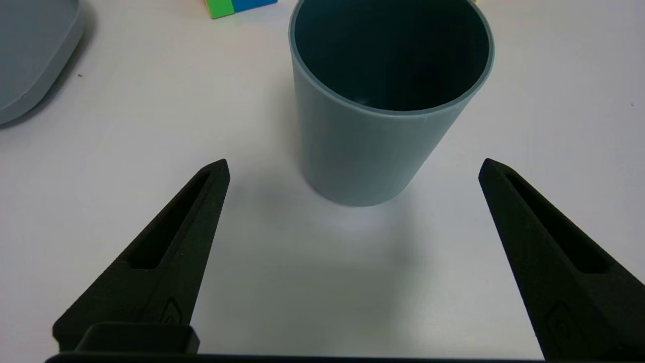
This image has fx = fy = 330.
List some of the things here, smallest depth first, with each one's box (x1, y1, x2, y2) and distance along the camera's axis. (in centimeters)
- gray plastic cup: [289, 0, 494, 206], 18.6 cm
- gray plate: [0, 0, 84, 124], 23.8 cm

